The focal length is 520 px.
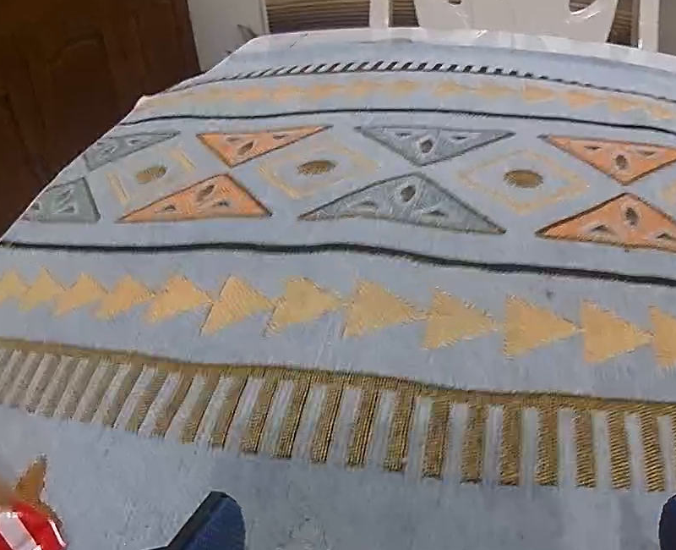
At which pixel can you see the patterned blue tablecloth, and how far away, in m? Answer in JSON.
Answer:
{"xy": [449, 269], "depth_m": 0.192}

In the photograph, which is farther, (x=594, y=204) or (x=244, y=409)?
(x=594, y=204)

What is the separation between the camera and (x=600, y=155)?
9.58 inches

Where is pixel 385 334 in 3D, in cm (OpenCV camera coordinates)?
(1.6, 2.0, 17.1)

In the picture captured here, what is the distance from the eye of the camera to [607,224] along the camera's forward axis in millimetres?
203

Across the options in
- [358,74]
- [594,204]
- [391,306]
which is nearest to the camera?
[391,306]

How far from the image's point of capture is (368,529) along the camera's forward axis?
4.83 inches

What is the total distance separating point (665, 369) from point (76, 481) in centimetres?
19.6

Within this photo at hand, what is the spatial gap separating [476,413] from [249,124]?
0.234 metres

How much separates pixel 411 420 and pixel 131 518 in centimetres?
8.9

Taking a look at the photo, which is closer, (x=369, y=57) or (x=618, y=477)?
(x=618, y=477)

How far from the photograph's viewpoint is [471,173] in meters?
0.241

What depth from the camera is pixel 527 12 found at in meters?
0.573

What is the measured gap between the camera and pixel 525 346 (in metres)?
0.160

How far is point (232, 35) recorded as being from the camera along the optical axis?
1.804 meters

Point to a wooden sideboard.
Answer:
(10, 100)

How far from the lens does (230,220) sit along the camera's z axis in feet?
0.768

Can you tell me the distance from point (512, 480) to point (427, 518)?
26 millimetres

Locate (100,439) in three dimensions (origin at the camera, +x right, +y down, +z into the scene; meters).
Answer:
(-0.081, 0.050, 0.155)
